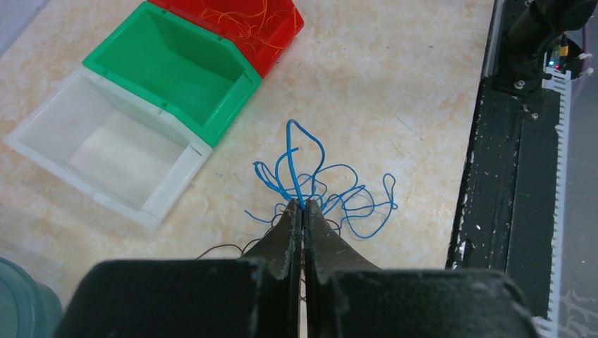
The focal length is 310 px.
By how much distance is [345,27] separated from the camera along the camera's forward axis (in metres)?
0.498

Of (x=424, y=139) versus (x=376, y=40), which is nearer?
(x=424, y=139)

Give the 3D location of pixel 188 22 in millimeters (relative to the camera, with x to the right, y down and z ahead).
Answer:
(-150, -191, 392)

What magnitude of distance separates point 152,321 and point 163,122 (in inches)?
14.36

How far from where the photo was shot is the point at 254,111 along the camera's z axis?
1.445ft

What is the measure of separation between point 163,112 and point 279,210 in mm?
182

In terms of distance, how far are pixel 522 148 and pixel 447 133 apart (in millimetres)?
105

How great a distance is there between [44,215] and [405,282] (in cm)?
49.0

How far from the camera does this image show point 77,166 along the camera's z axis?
402 mm

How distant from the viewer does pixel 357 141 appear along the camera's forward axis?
429 millimetres

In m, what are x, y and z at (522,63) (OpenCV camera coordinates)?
(0.337, -0.164, 0.465)

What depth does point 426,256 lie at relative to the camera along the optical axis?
379 millimetres

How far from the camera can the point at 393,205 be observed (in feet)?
1.310

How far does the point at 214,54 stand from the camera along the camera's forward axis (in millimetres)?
412

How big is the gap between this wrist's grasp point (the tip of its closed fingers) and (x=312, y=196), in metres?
0.251

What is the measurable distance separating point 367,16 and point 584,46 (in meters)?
0.351

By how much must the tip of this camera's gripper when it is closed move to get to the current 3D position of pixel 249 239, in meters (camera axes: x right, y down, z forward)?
(-0.068, 0.068, 0.230)

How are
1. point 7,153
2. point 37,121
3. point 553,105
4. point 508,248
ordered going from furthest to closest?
point 553,105 > point 7,153 > point 508,248 > point 37,121

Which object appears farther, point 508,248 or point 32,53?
point 32,53

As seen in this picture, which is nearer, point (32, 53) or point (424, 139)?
point (424, 139)

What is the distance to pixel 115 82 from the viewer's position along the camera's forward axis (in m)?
0.359

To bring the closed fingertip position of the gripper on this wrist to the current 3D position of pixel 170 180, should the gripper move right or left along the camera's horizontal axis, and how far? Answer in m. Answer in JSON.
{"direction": "left", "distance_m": 0.159}

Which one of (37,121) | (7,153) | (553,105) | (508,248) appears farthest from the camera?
(553,105)

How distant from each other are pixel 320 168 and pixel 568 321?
34.3cm

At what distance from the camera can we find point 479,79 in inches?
18.52

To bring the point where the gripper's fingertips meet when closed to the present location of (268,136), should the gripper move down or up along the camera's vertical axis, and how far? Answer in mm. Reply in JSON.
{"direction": "up", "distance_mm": 64}

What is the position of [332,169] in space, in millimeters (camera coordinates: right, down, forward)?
(39, 0, 414)
